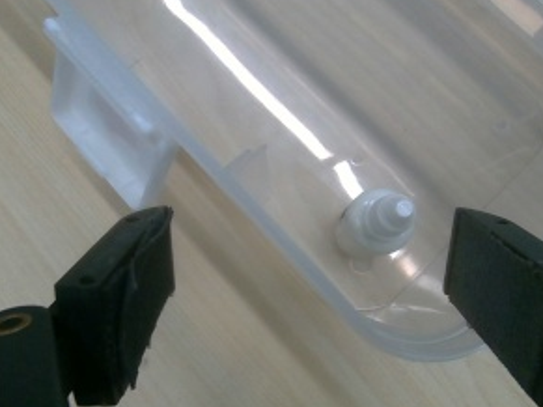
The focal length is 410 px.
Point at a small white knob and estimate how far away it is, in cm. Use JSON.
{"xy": [379, 221], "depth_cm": 16.5}
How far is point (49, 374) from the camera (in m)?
0.053
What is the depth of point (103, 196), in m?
0.243
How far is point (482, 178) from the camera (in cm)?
24.1
